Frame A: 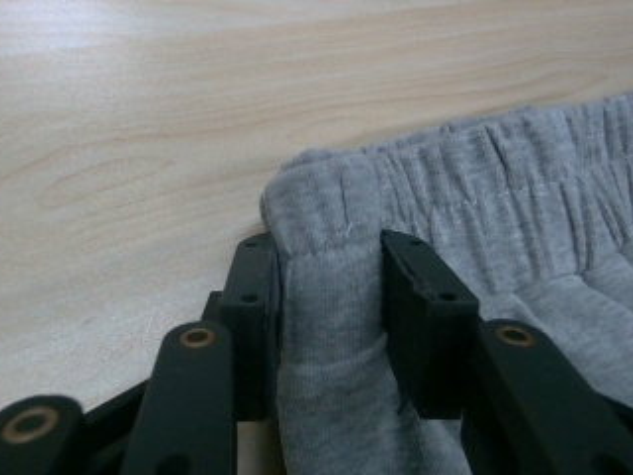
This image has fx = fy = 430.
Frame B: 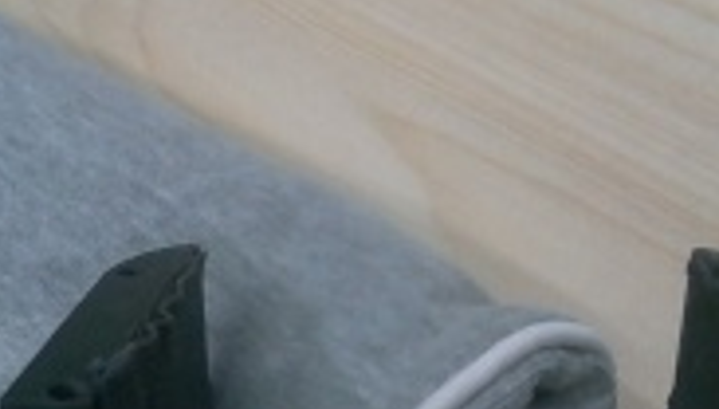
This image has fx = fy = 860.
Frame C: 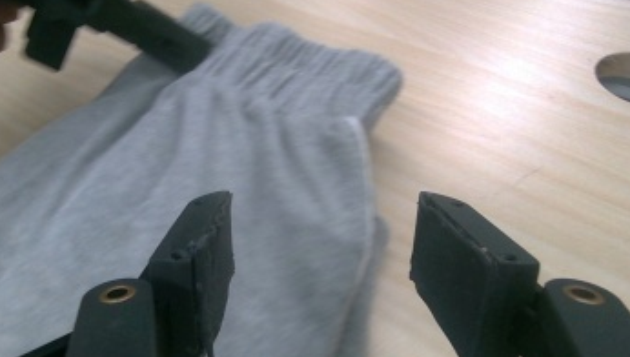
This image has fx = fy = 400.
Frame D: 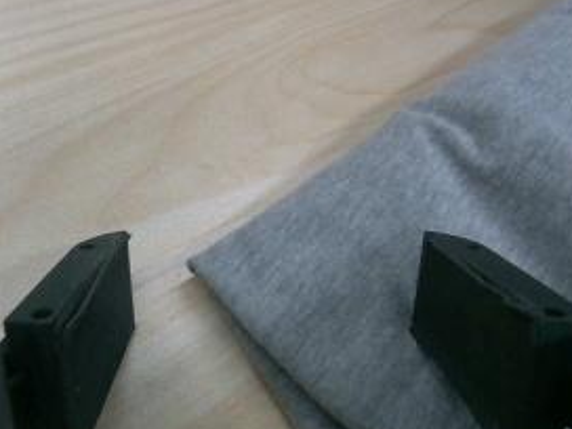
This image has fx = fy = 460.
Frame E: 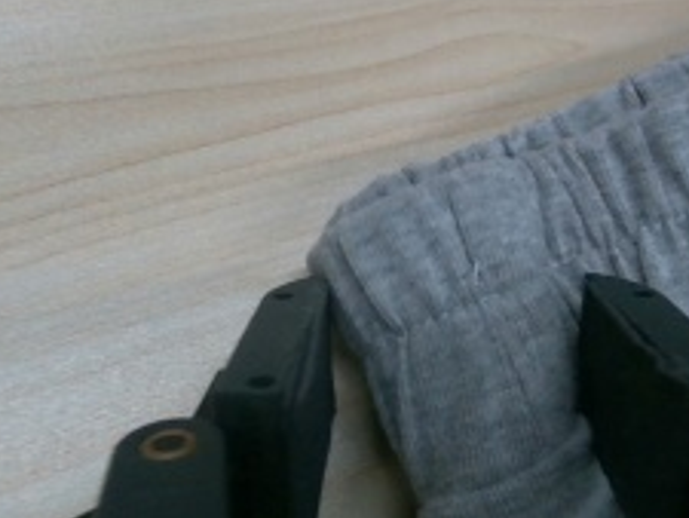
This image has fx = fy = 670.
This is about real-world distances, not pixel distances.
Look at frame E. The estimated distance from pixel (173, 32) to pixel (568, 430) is 10.2 cm.
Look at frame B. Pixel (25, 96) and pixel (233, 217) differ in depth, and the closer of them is pixel (233, 217).
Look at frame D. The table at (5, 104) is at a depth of 12.2 cm.
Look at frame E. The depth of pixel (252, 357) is 7.8 cm.
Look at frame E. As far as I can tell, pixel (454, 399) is 9.3 cm from the camera.
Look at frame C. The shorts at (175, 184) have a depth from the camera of 18.6 cm.
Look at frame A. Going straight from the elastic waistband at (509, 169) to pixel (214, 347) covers 12.2 cm.
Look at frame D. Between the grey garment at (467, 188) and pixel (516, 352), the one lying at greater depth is the grey garment at (467, 188).
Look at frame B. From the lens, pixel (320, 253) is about 11.3 cm away.
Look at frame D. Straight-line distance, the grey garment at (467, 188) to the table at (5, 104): 12.9 cm.
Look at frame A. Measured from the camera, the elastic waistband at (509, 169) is 14.8 cm away.
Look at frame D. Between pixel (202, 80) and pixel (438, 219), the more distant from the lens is pixel (202, 80).
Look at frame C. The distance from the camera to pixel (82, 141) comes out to 20.2 cm.
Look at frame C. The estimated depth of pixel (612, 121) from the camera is 21.8 cm.
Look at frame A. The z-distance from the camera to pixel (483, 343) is 6.8 cm.
